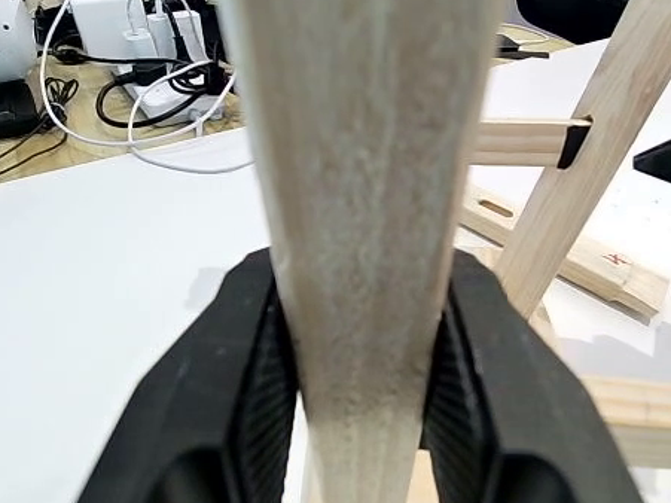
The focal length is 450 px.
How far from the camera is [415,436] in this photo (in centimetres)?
8.4

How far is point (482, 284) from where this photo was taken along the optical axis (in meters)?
0.07

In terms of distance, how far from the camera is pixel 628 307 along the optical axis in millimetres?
314

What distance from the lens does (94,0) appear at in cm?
52.1

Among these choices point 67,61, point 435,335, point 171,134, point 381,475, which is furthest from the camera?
point 67,61

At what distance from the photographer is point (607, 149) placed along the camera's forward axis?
181 mm

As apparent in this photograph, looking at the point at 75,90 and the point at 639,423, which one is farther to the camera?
the point at 75,90

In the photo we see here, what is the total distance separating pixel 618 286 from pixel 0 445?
1.228ft

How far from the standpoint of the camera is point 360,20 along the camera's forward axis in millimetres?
43

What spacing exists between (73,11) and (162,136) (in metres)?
0.20

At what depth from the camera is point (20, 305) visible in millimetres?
306

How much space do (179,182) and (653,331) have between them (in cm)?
39.8

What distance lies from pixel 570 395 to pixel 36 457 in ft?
0.85

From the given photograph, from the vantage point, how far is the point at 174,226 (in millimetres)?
371

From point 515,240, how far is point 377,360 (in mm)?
191

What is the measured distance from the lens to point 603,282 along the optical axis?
1.017ft

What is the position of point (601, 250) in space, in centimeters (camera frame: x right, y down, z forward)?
(19.8, -0.1, 32.5)

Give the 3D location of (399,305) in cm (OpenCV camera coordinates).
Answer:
(0.9, 0.8, 6.4)

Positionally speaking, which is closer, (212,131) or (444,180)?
(444,180)

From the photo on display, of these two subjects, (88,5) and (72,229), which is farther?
(88,5)

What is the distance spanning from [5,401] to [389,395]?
0.864 ft

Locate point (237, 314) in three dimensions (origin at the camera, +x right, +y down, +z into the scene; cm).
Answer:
(-1.5, 0.9, 6.9)

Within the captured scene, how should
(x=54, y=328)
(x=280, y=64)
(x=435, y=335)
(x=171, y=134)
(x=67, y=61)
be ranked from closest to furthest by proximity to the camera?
(x=280, y=64) < (x=435, y=335) < (x=54, y=328) < (x=171, y=134) < (x=67, y=61)
